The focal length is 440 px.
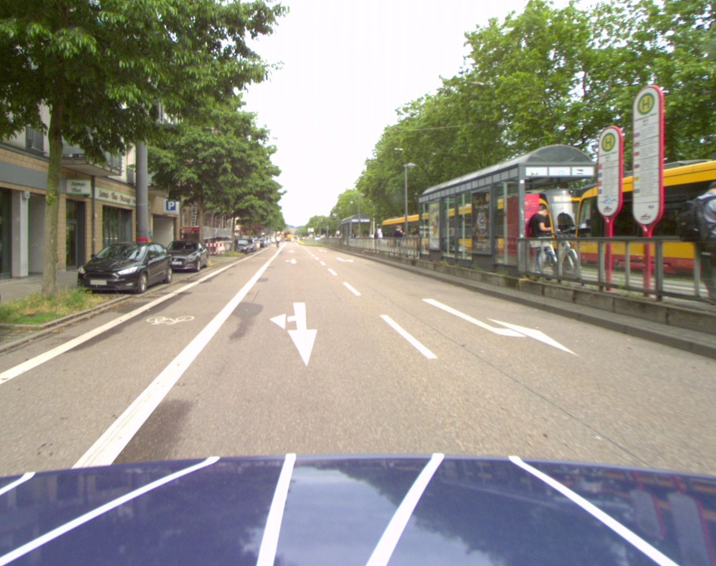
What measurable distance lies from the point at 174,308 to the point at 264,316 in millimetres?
2478

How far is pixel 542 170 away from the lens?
1091cm

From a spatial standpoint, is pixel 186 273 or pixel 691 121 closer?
pixel 186 273

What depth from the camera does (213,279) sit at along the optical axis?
55.4ft

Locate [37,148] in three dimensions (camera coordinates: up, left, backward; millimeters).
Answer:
(4721, 11441, -13578)

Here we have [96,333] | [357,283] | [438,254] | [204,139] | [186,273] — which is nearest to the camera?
[96,333]

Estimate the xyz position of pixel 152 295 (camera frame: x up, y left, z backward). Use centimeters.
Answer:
(-40, 607, -1208)

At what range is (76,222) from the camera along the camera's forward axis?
1708 cm

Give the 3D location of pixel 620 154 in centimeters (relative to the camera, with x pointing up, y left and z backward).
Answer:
(222, -434, -798)

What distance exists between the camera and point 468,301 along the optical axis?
11.3 metres

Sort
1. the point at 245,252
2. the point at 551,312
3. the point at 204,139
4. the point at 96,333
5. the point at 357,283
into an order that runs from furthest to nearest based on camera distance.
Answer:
1. the point at 245,252
2. the point at 204,139
3. the point at 357,283
4. the point at 551,312
5. the point at 96,333

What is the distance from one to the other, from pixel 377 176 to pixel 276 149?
974 inches

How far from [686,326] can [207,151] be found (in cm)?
2026

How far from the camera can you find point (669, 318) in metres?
6.91

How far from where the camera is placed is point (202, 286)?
14.7m

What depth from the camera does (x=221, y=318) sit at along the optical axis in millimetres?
8875

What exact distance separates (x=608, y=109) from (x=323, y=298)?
30.9 m

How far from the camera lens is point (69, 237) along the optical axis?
18339mm

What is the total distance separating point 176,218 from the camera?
32289mm

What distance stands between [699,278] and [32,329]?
10255 millimetres

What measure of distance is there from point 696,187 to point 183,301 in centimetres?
1444

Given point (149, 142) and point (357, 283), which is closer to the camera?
point (149, 142)

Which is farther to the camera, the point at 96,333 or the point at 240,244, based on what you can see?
the point at 240,244
